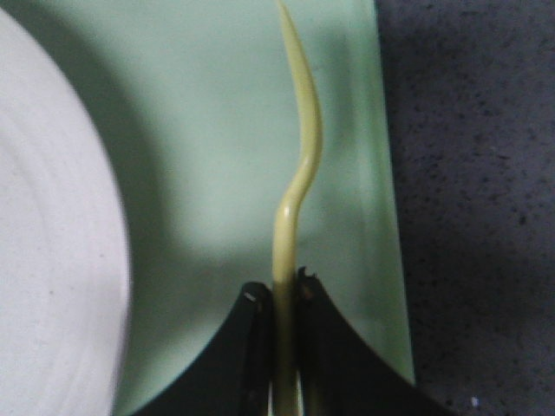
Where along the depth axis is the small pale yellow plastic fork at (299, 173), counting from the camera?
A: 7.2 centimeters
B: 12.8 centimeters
B: 12.8 centimeters
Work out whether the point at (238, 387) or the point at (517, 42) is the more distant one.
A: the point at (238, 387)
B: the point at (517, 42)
B: the point at (517, 42)
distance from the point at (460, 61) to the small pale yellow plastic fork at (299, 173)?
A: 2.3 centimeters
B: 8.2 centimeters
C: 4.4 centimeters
B: 8.2 centimeters
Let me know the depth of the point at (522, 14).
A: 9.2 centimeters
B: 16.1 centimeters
B: 16.1 centimeters
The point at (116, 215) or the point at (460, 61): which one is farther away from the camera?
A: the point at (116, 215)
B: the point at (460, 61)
B: the point at (460, 61)
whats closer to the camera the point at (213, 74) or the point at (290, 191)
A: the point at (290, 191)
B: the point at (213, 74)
A: the point at (290, 191)
